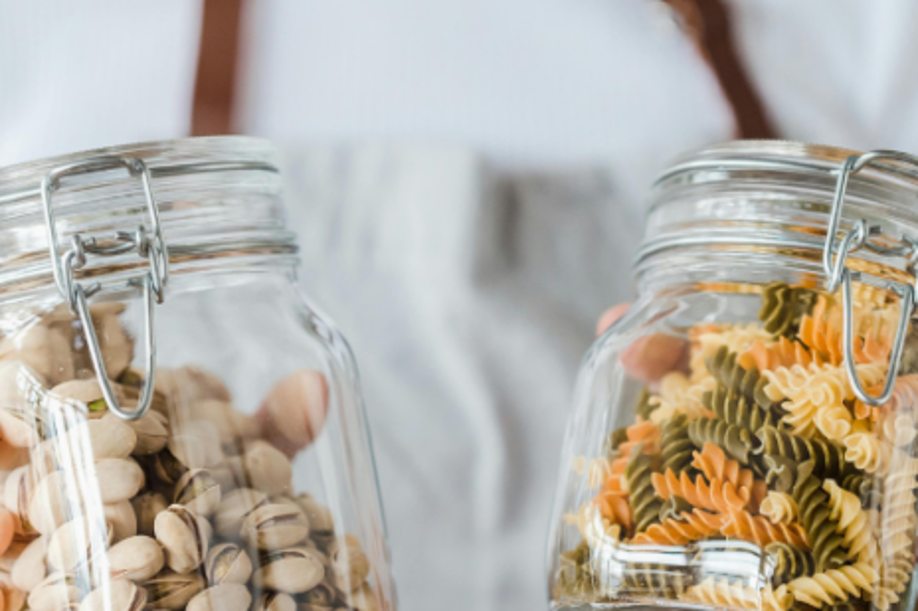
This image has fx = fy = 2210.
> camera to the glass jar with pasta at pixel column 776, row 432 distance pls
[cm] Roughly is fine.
Approximately 50 cm
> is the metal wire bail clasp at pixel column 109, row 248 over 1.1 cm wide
Yep
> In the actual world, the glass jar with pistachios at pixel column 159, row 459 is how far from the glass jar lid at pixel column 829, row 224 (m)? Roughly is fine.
Approximately 0.17 m
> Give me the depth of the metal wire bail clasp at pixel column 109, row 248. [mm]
Approximately 524 mm
